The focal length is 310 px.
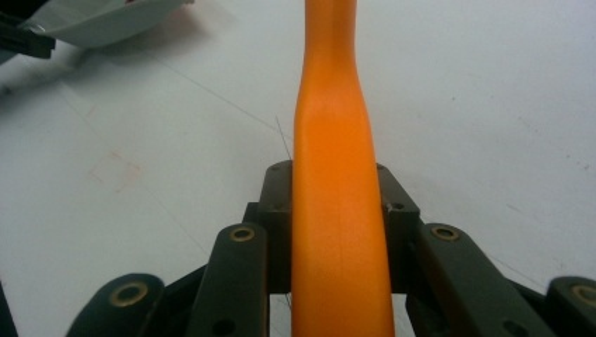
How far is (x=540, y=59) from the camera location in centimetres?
19.9

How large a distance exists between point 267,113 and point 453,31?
0.508 ft

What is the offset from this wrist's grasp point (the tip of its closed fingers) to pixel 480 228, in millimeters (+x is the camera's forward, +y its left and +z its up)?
(41, -84, -22)

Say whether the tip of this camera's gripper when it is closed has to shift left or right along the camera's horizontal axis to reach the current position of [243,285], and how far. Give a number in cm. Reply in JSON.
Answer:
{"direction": "left", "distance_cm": 1.9}

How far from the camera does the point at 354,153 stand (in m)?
0.08

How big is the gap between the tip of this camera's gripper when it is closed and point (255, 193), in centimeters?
9.1

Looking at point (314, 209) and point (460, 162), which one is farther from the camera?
point (460, 162)

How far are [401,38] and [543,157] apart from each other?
0.13 meters

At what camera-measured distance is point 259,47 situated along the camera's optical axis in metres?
0.28

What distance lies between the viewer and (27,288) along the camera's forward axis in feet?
0.65

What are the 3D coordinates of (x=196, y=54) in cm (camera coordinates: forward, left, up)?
(29.9, 9.9, 11.3)

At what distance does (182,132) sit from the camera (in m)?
0.24

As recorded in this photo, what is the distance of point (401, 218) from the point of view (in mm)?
78

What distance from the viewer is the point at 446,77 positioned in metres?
0.21

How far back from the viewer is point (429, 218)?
0.16 meters

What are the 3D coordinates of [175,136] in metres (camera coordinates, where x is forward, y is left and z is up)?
(0.242, 0.097, 0.026)

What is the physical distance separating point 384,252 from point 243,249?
3.4 centimetres

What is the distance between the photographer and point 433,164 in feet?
0.58

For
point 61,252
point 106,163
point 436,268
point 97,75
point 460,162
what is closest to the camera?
point 436,268

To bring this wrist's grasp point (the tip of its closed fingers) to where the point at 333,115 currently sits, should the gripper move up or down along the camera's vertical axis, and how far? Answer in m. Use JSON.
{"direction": "up", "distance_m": 0.024}

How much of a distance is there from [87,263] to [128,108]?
0.14 metres

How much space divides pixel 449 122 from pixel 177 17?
0.31 metres

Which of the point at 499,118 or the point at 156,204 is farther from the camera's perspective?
the point at 156,204

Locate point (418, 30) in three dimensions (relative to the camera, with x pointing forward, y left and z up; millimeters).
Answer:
(242, -97, 111)

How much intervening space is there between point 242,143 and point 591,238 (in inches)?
7.84

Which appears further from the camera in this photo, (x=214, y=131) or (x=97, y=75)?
(x=97, y=75)

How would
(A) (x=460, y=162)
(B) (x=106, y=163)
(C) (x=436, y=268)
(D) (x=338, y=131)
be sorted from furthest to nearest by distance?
1. (B) (x=106, y=163)
2. (A) (x=460, y=162)
3. (D) (x=338, y=131)
4. (C) (x=436, y=268)
